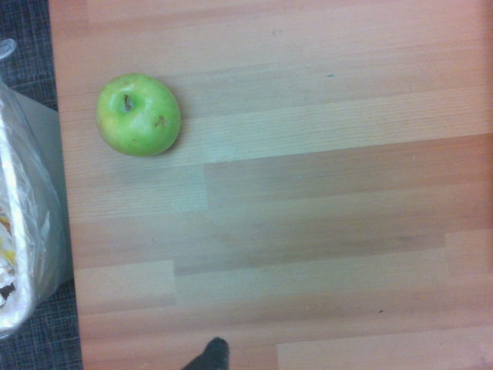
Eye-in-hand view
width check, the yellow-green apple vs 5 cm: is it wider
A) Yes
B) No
A)
